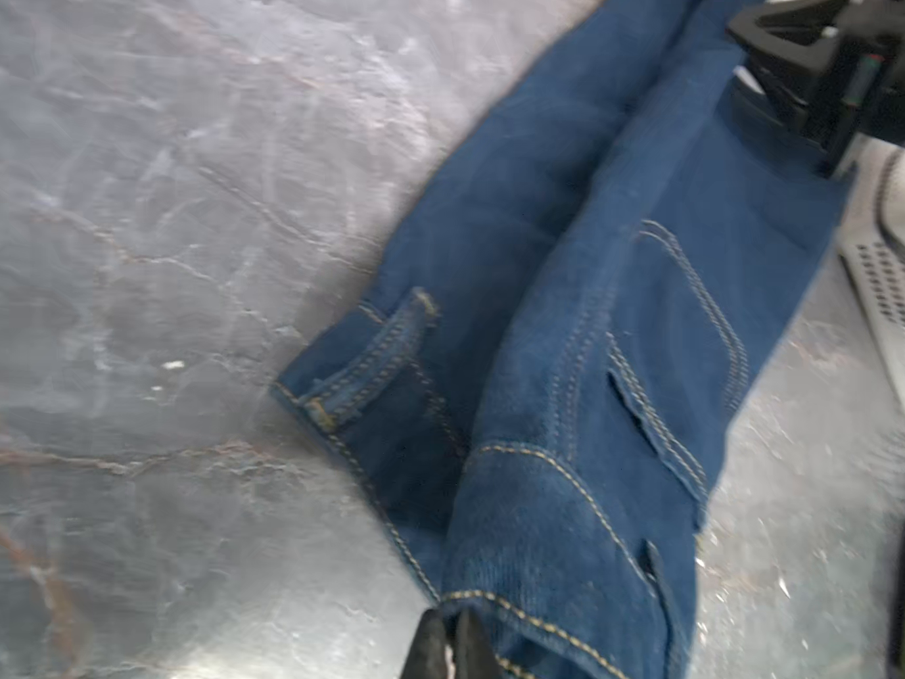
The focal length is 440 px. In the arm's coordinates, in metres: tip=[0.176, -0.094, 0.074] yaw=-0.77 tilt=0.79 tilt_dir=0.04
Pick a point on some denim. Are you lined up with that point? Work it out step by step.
Denim: pixel (681, 267)
Spot straight below the gripper: (334, 538)
Offset right in the image ≈ 0.198 m
Offset up in the image ≈ 0.115 m
Image right, in the arm's axes = (cos(yaw), sin(yaw)) = (cos(-0.77), sin(-0.77)) = (0.718, -0.696)
Image up, in the arm's axes = (-sin(yaw), cos(yaw)) = (0.696, 0.718)
Move = offset right · image right + offset up · image up = 0.198 · (0.718, -0.696) + 0.115 · (0.696, 0.718) = (0.222, -0.055) m
Target = tip + move = (0.176, -0.094) + (0.222, -0.055) = (0.398, -0.149) m
Distance to move = √(0.222² + (-0.055)²) = 0.229 m
Lined up (within 0.02 m)? 0.229 ≥ 0.02, so no
